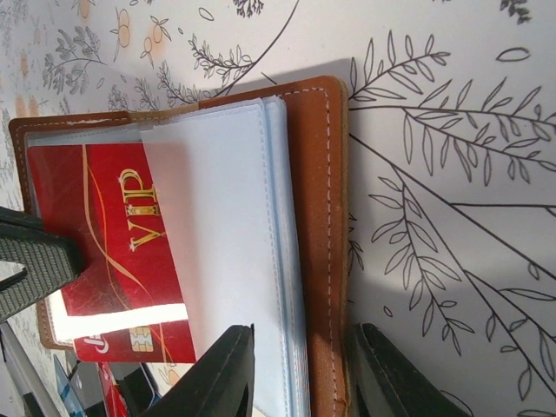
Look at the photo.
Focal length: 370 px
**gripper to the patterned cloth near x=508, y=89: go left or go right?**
The answer is right.

